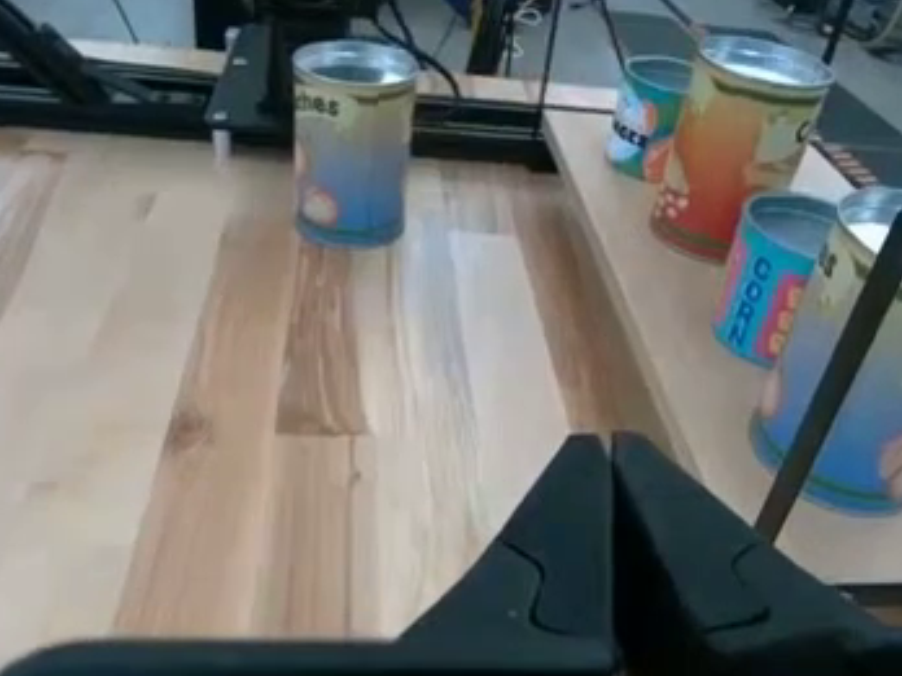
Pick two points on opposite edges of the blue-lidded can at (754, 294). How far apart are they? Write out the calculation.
Actual size ~ 7.7 cm
Opposite edges: (731, 350), (796, 195)
Size in the image = sqrt((796 - 731)**2 + (350 - 195)**2) = 168 px
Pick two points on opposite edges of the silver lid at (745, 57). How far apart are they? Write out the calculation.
Actual size ~ 6.5 cm
Opposite edges: (700, 48), (830, 74)
Size in the image = sqrt((830 - 700)**2 + (74 - 48)**2) = 133 px
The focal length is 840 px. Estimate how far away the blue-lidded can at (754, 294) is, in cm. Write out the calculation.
Distance = focal length * actual size / size in the image = 840 * 7.7 / 168 = 38.5 cm
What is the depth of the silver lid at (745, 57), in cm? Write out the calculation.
Distance = focal length * actual size / size in the image = 840 * 6.5 / 133 = 41.1 cm
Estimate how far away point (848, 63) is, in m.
3.682
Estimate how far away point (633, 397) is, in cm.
41.7
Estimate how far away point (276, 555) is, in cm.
31.0
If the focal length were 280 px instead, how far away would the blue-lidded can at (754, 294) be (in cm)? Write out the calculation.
Distance = focal length * actual size / size in the image = 280 * 7.7 / 168 = 12.8 cm
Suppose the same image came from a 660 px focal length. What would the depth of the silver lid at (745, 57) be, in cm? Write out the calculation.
Distance = focal length * actual size / size in the image = 660 * 6.5 / 133 = 32.3 cm
